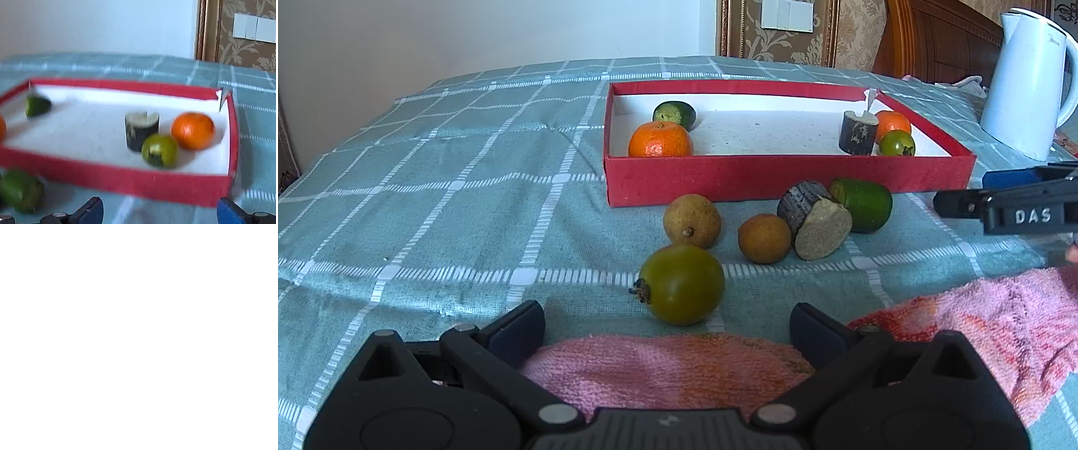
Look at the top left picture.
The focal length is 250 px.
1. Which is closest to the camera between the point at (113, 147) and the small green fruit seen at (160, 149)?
The small green fruit seen at (160, 149)
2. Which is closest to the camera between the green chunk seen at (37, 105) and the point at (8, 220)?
The point at (8, 220)
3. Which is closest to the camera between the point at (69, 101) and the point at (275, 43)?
The point at (69, 101)
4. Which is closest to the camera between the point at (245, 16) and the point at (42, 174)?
The point at (42, 174)
